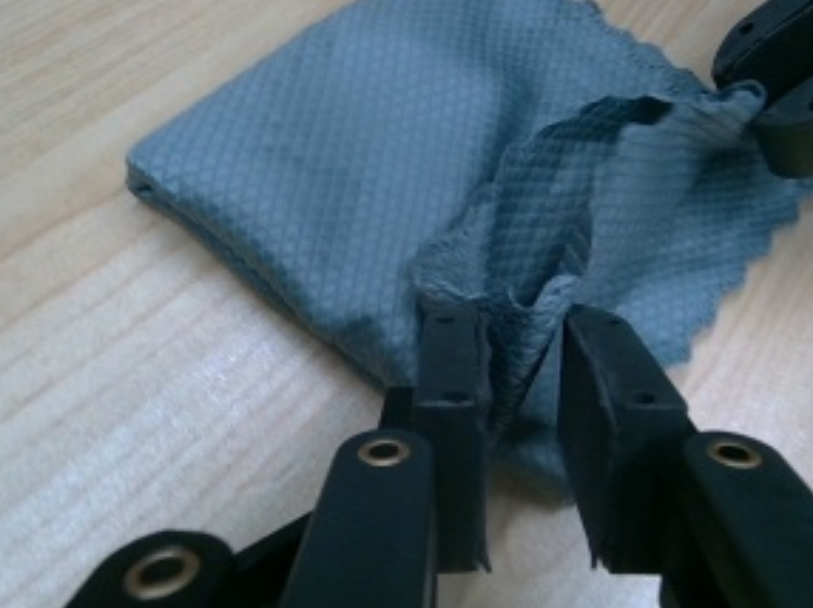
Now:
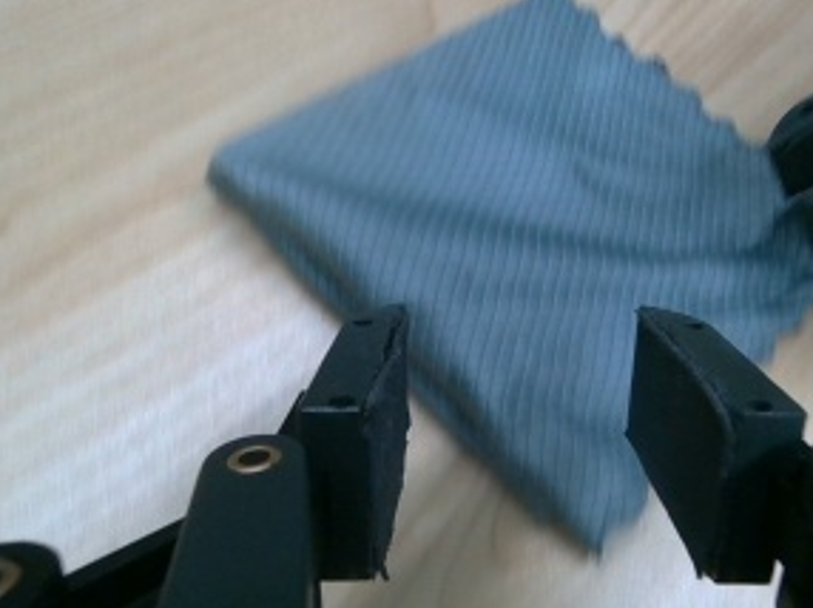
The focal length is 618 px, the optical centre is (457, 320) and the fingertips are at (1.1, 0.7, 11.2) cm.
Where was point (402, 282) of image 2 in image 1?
[345, 291]
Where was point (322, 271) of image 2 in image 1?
[263, 280]
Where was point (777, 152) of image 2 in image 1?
[721, 76]
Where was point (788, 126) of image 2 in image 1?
[730, 49]
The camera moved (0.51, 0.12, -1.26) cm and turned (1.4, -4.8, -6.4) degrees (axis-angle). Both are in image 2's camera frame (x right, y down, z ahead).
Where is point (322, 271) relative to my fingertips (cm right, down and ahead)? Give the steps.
In image 1: (263, 280)
Lens distortion: small
Corrected for the turn = (263, 280) rotated by (-1.4, 4.8, 6.4) degrees = (323, 278)
Shift in y = 278 − 271 = 7 px, too small to triangulate
Depth by eye ≈ 14.1 cm
Right of the camera = (x − centre x) × depth / focal length = (322 − 457) × 14.1 / 618 = -3.1 cm
Down from the camera = (y − centre y) × depth / focal length = (271 − 320) × 14.1 / 618 = -1.1 cm
From the fingertips = (right, down, depth) − fingertips = (-3.1, -1.1, 14.1) − (1.1, 0.7, 11.2) = (-4.2, -1.8, 2.9) cm
Is that point where the fingertips would close? no
